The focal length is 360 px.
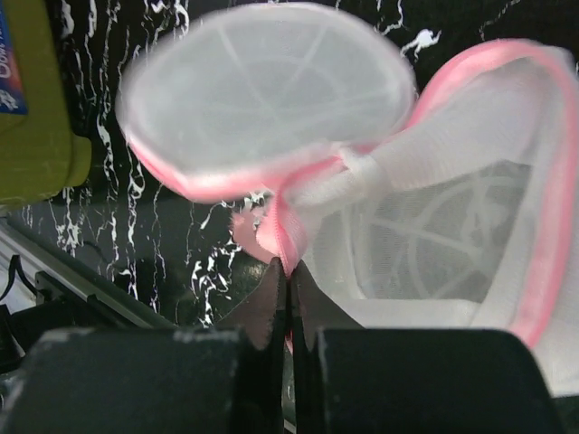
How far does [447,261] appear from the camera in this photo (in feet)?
0.703

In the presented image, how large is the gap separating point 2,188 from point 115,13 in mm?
210

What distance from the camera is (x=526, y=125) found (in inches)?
6.83

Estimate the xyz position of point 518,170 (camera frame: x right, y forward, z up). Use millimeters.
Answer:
(118, 184, 26)

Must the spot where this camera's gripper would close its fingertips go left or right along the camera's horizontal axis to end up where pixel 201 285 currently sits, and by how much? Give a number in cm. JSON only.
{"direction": "left", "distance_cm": 8.7}

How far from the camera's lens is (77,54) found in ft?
1.310

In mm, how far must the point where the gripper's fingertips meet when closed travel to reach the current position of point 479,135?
115

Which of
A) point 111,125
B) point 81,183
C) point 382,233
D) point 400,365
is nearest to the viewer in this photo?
point 400,365

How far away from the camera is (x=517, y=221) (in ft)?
0.617

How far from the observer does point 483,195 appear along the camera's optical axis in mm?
198

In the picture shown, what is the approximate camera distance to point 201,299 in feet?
1.135

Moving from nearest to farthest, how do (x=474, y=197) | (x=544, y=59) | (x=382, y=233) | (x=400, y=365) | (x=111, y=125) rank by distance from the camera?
(x=400, y=365)
(x=544, y=59)
(x=474, y=197)
(x=382, y=233)
(x=111, y=125)

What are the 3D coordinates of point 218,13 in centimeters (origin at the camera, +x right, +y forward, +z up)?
(-6.0, 28.3, 16.8)

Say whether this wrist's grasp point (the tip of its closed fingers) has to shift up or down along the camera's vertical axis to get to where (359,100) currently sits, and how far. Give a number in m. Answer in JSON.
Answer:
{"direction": "up", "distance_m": 0.095}

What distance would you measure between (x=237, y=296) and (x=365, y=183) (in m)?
0.202

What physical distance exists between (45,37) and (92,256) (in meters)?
0.253

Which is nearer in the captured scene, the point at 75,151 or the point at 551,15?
the point at 551,15

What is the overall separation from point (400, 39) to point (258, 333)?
20.5cm

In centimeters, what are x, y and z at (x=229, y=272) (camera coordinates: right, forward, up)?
(-5.8, 32.0, -4.7)

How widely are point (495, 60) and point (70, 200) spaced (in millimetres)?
485

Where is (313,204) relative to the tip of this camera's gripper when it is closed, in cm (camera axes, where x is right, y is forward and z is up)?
(1.0, 0.2, 2.6)

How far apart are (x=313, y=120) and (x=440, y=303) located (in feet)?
0.450

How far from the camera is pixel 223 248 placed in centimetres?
32.0

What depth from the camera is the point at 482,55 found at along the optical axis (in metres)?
0.175

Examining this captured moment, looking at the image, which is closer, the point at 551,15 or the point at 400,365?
the point at 400,365

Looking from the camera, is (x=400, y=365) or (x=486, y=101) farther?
(x=486, y=101)

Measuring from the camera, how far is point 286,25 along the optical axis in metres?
0.242
